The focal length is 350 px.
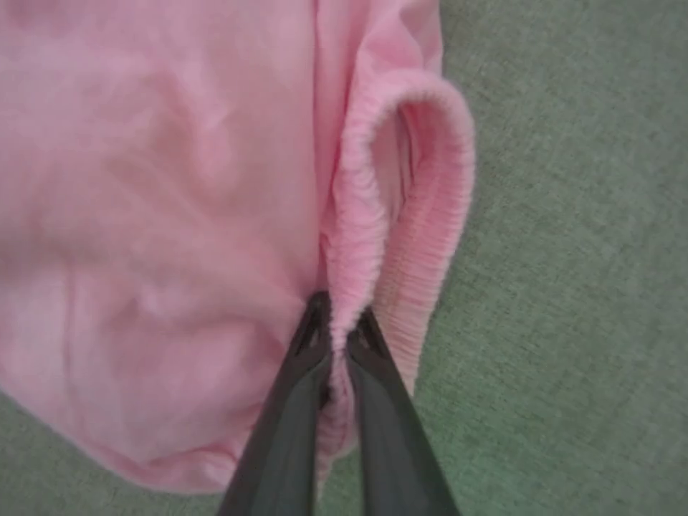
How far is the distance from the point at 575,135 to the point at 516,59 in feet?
0.104

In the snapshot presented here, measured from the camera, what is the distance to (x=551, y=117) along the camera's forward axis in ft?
0.378

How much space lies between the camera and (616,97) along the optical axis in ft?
0.386

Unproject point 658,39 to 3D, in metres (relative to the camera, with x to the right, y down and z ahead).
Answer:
(0.113, -0.079, 0.122)

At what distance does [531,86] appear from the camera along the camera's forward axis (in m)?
0.116

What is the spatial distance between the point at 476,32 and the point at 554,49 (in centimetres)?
2.7

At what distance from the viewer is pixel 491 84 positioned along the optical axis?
0.115 metres

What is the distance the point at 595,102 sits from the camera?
11.7 centimetres

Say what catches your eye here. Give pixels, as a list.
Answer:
- garment (96,193)
- ribbed waistband (426,208)

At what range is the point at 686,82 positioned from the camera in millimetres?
121

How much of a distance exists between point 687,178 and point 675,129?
0.058ft

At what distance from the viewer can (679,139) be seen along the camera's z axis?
11.9cm

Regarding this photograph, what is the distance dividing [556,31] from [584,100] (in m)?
0.025

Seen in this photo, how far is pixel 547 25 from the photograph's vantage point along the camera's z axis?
116mm

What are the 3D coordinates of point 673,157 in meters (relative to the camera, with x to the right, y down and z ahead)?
(0.113, -0.034, 0.118)
